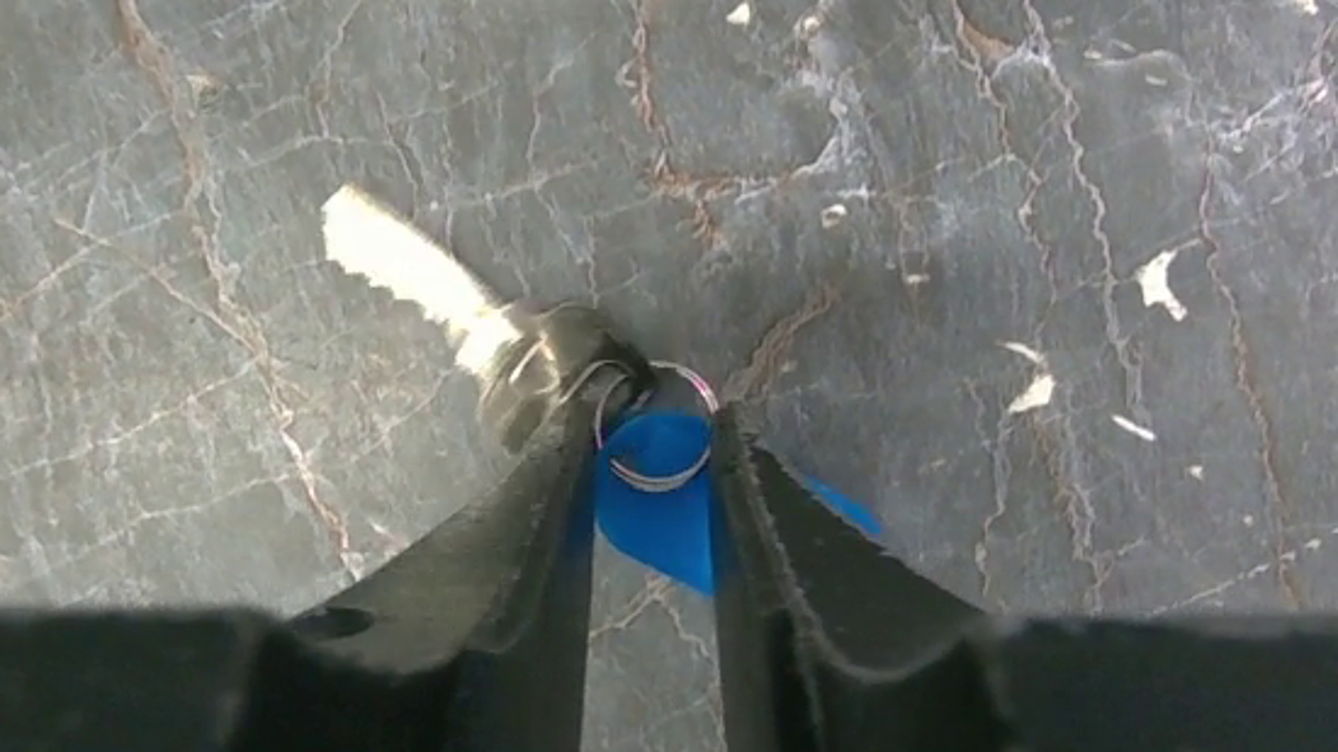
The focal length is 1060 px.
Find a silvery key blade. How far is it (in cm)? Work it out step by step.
Position in the image: (375, 244)
Edge pixels: (326, 203), (502, 349)
Apparent size = sqrt((502 - 326)**2 + (349 - 203)**2) = 229 px
Physical size ~ 3.2 cm
Distance from the camera = focal length * physical size / apparent size = 1060 * 3.2 / 229 = 14.8 cm
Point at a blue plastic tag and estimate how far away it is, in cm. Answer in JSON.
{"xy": [655, 524], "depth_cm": 14.8}
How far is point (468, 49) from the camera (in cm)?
14.5
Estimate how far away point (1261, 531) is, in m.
0.167
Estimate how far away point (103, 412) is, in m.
0.150
